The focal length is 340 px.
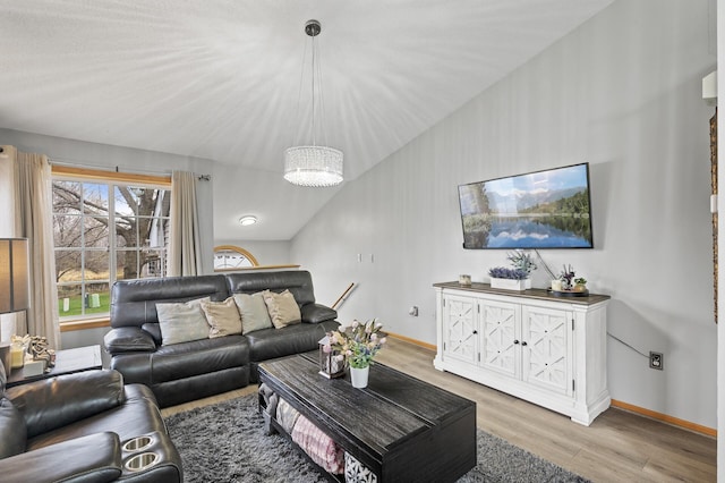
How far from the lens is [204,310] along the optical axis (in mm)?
3441

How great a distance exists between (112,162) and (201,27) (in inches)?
91.5

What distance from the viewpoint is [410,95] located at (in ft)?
12.4

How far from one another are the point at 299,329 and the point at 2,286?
7.60 feet

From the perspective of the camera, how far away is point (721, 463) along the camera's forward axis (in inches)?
52.2

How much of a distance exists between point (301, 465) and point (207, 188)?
12.0 ft

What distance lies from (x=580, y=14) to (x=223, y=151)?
158 inches

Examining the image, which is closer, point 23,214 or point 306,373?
point 306,373

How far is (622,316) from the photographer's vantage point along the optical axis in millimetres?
2770

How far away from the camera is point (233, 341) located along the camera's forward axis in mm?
3230

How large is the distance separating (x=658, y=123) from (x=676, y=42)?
0.57 metres

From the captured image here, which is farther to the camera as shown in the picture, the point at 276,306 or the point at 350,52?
the point at 276,306

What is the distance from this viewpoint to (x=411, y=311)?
15.1 feet

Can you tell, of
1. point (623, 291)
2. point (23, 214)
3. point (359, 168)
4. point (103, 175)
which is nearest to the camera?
point (623, 291)

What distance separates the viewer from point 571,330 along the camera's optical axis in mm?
2637

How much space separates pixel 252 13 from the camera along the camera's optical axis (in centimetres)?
241

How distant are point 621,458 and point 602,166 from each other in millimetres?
2155

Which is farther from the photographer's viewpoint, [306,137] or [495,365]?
[306,137]

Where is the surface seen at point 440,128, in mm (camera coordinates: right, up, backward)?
(963, 1399, -4262)

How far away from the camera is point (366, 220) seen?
5406 mm

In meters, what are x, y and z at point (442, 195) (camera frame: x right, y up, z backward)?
(0.98, 0.57, -4.23)

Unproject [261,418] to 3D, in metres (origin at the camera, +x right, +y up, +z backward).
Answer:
(-0.77, -1.34, -2.60)

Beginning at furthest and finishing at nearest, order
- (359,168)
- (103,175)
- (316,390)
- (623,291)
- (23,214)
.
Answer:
(359,168) > (103,175) > (23,214) > (623,291) > (316,390)
